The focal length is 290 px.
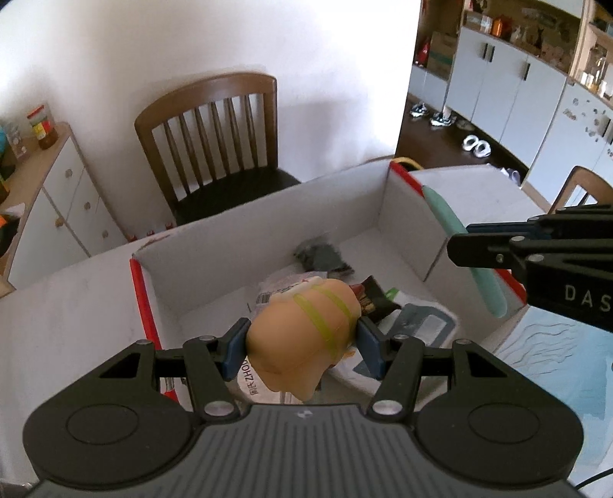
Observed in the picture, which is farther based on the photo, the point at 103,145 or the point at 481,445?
the point at 103,145

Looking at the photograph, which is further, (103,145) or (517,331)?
(103,145)

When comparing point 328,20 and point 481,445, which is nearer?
point 481,445

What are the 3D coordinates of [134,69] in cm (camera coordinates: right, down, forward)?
(-50.3, -55.3, 60.7)

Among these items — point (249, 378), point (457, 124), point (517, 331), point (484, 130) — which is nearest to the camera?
point (249, 378)

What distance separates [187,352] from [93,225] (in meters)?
0.916

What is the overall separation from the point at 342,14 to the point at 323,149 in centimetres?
57.4

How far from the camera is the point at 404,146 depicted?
77.90 inches

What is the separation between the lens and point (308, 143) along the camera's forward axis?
3.581ft

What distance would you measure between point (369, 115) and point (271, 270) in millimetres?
1023

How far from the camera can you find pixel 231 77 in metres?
0.727

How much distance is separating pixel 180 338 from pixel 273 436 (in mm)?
237

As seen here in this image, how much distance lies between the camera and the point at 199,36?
62.2 cm

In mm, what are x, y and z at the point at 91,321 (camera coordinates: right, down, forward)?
(-268, 84, 284)

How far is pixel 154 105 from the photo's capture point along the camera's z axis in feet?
2.103

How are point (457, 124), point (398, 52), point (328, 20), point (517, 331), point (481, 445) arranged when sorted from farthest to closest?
point (457, 124), point (398, 52), point (328, 20), point (517, 331), point (481, 445)

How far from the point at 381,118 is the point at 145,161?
96.9 centimetres

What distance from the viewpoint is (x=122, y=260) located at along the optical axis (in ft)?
1.120

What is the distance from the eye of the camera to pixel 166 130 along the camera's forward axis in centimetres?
73.4

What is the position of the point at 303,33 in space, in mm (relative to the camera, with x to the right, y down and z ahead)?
(1, -722, 731)

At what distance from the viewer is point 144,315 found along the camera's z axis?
18.2cm

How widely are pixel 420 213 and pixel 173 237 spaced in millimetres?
240

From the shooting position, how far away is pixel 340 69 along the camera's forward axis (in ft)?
2.886
